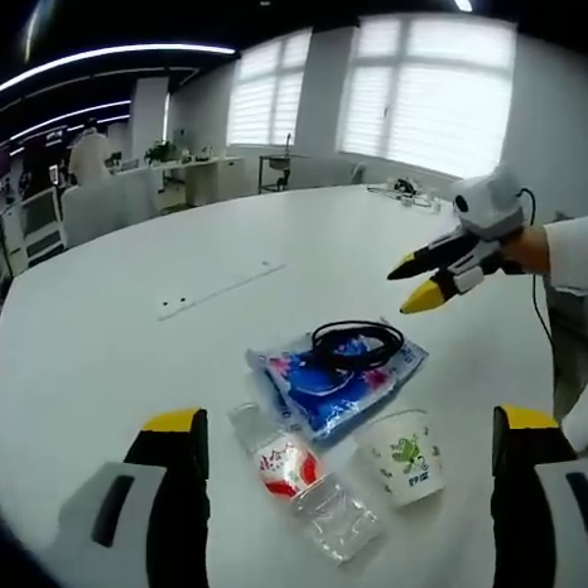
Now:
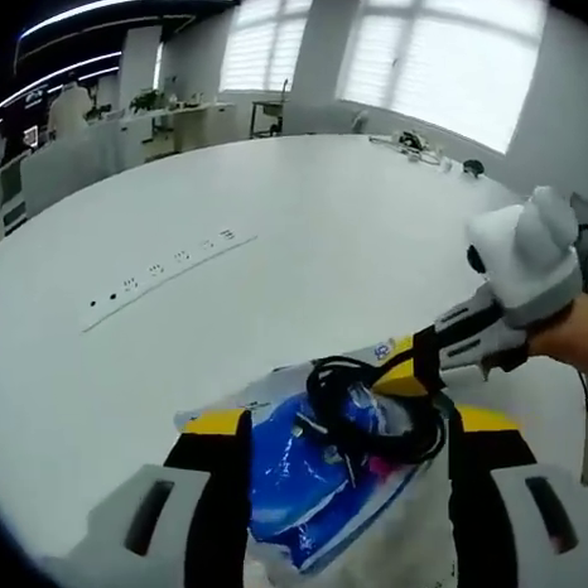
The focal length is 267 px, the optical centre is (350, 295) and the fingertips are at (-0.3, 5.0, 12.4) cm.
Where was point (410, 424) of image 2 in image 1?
[381, 343]
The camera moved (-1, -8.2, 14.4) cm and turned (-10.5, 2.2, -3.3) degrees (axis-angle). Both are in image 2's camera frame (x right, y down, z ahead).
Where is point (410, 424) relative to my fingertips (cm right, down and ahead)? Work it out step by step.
Match in image 1: (381, 343)
Lens distortion: too large to triangulate
Depth by eye ≈ 18.8 cm
Right of the camera ≈ 4.7 cm
Down from the camera ≈ 10.1 cm
Offset = (right, down, depth) - fingertips = (4.7, 10.1, 18.8) - (-0.3, 5.0, 12.4) = (5.0, 5.1, 6.4) cm
Between the fingers? no
